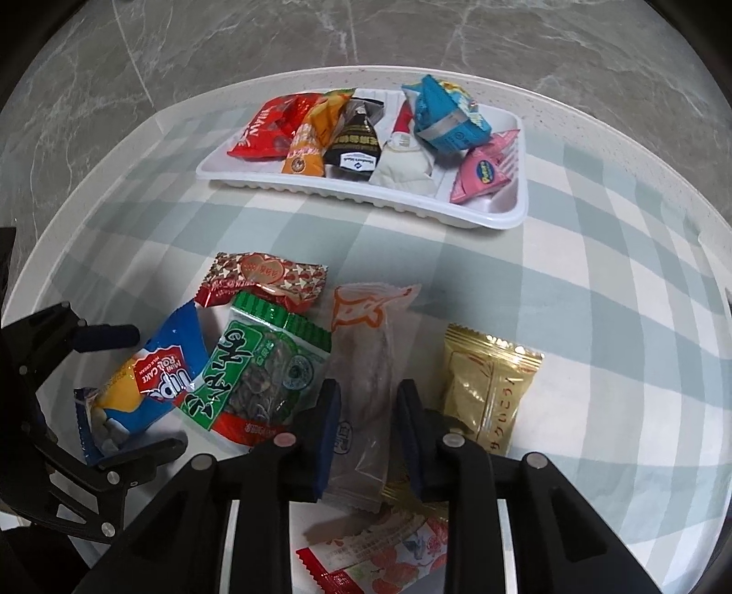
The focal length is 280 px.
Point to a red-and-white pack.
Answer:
(380, 558)

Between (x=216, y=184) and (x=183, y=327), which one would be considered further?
(x=216, y=184)

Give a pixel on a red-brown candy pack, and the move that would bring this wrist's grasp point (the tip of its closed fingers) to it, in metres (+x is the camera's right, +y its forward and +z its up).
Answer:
[261,279], offset (-0.058, 0.014, 0.056)

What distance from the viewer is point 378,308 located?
0.433ft

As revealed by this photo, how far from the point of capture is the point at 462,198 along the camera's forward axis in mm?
171

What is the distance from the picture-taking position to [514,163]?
0.163 m

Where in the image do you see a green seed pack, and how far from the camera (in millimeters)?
(256, 366), 118 millimeters

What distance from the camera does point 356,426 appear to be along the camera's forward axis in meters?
0.116

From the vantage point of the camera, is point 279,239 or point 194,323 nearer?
point 194,323

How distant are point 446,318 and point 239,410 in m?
0.112

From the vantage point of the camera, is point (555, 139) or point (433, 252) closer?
point (433, 252)

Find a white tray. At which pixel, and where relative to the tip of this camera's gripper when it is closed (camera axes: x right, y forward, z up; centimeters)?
(503, 220), offset (7.4, 0.6, 8.9)

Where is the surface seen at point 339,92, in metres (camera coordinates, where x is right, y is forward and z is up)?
(-0.026, 0.201, 0.210)

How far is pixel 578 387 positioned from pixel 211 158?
0.340 meters

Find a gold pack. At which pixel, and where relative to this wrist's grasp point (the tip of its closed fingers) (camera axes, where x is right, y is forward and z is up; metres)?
(490, 389), offset (0.049, -0.025, 0.006)

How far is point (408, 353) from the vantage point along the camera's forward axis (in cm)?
13.8

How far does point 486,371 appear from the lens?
0.108m

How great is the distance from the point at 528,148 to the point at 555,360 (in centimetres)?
22.5

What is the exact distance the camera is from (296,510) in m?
0.106

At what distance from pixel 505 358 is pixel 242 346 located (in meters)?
0.117

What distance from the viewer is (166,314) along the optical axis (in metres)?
0.164

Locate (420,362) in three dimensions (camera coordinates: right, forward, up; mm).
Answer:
(26, 135, -23)
